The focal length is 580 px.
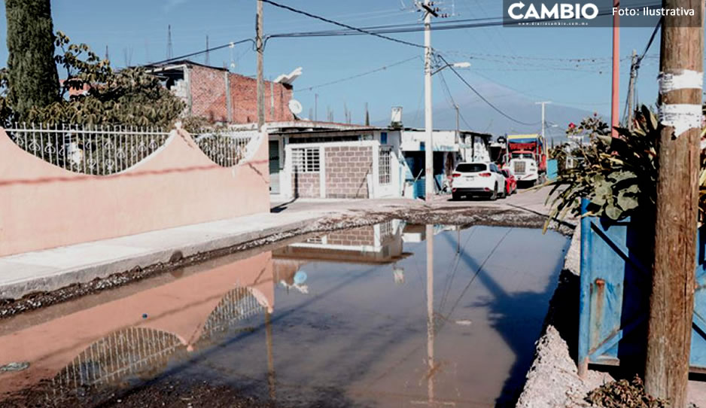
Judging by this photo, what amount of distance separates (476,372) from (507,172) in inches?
938

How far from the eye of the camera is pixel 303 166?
26.9 meters

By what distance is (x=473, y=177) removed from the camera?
24.2 metres

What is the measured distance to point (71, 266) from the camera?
911 centimetres

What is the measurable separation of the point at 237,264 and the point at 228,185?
5.69m

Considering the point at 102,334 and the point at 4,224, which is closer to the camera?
the point at 102,334

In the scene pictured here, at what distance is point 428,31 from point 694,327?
2228 centimetres

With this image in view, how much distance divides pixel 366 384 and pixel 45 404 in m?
2.72

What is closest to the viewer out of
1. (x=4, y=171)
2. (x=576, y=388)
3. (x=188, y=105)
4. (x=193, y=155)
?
(x=576, y=388)

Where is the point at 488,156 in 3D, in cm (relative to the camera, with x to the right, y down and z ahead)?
(1053, -370, 4459)

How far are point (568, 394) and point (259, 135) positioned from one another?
14.9m

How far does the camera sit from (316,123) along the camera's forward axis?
2830cm

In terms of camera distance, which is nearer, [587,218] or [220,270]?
[587,218]

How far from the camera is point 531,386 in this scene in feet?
13.8

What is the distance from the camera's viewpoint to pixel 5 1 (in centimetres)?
1458

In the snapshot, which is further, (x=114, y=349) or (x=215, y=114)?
(x=215, y=114)

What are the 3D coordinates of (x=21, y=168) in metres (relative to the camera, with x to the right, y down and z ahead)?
(-5.94, -0.64, 10.30)

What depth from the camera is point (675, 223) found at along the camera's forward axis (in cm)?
357

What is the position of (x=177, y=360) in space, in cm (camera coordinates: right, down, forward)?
(-178, 158, 584)

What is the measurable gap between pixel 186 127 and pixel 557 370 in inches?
643

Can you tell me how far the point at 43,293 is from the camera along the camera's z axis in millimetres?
8359

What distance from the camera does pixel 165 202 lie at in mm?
13711

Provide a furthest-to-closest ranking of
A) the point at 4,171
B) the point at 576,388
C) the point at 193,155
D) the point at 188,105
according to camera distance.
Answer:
the point at 188,105 > the point at 193,155 > the point at 4,171 > the point at 576,388
